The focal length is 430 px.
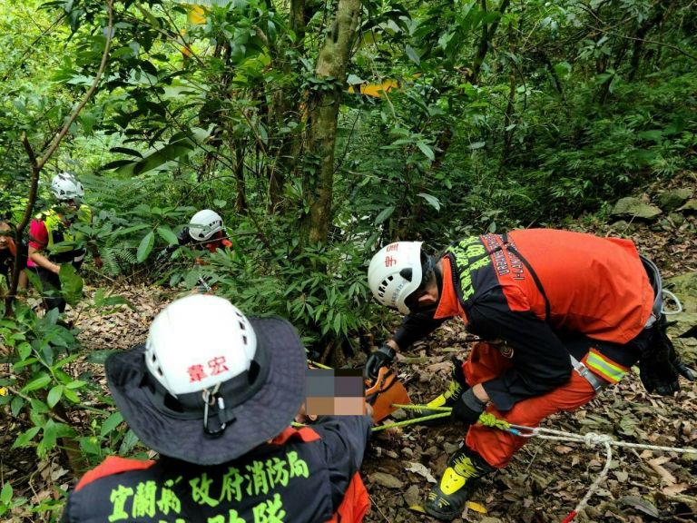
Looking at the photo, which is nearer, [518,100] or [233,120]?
[233,120]

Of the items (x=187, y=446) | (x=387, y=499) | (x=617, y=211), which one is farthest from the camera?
(x=617, y=211)

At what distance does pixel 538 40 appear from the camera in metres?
6.94

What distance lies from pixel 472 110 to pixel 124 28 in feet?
8.60

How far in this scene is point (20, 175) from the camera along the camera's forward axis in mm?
2834

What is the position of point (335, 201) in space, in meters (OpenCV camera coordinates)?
(-0.12, -0.55, 3.91)

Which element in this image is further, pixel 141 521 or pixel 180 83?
pixel 180 83

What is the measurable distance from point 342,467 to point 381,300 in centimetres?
143

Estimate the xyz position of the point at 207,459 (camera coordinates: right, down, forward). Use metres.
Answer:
(-0.40, 0.56, 1.21)

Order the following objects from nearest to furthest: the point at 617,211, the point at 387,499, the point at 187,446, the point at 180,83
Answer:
the point at 187,446 < the point at 180,83 < the point at 387,499 < the point at 617,211

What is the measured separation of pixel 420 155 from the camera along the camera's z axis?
357 cm

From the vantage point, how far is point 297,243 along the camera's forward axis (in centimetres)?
338

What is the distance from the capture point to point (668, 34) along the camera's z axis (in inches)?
312

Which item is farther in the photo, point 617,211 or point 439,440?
point 617,211

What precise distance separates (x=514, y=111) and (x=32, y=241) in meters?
6.71

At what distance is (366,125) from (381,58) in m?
1.06

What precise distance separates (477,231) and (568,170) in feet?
10.2

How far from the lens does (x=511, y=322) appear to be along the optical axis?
2459mm

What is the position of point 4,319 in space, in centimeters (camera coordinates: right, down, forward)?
(-177, 30, 220)

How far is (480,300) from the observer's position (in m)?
2.51

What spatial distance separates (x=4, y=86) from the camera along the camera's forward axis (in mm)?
2922

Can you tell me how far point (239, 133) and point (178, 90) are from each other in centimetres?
46

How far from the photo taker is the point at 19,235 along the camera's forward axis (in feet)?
7.04
